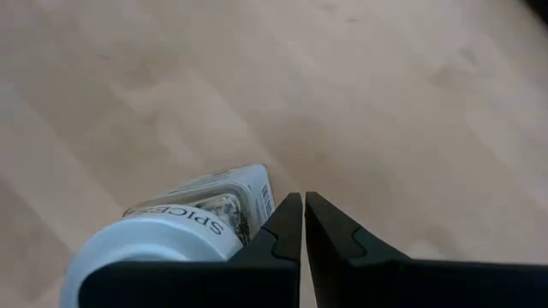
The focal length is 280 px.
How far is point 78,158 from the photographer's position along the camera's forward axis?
173mm

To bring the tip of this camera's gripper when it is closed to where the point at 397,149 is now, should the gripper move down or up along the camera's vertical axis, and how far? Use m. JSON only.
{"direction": "up", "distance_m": 0.022}

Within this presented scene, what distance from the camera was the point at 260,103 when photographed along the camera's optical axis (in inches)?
6.42

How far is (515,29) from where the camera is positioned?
151mm

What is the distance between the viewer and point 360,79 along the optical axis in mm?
158

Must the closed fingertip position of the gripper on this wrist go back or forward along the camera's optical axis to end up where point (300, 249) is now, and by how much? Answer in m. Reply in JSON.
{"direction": "back", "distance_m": 0.044}

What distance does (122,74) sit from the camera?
167 mm

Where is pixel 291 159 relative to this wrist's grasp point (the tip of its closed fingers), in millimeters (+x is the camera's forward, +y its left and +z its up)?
(55, 1, 16)

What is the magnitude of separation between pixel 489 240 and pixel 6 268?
0.304 meters

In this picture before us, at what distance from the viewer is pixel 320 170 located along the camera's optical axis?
16.4 centimetres

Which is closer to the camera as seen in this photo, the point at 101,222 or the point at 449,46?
the point at 449,46

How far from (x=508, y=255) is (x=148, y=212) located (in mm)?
195

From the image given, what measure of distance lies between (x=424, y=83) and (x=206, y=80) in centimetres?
12.5

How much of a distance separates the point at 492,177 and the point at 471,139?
25 mm

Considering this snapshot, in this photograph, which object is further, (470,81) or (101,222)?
(101,222)

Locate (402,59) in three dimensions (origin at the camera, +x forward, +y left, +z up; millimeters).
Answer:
(156, -71, 54)

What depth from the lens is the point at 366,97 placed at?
0.159 metres

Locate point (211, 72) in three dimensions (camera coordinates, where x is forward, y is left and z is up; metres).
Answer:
(0.164, 0.038, 0.049)

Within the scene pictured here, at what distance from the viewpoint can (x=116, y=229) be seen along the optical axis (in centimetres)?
6.3

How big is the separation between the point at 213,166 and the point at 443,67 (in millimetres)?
144

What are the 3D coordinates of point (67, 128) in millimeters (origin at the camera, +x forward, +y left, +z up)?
(172, 131, 17)

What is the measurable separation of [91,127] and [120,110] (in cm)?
2.2

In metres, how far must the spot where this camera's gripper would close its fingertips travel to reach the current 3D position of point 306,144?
0.060

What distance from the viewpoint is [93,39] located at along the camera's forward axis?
0.167m
